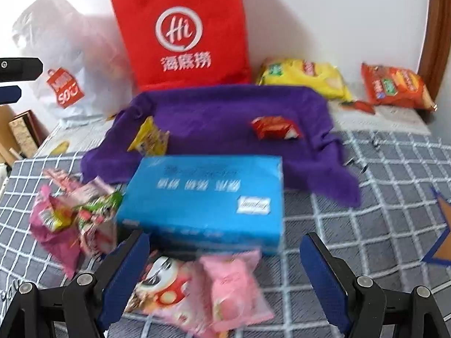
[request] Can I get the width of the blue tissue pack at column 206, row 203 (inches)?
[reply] 3.7
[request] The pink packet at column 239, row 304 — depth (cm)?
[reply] 16.1
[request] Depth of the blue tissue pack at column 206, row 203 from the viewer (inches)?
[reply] 7.6
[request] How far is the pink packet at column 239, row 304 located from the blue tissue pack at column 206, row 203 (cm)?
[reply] 9.0
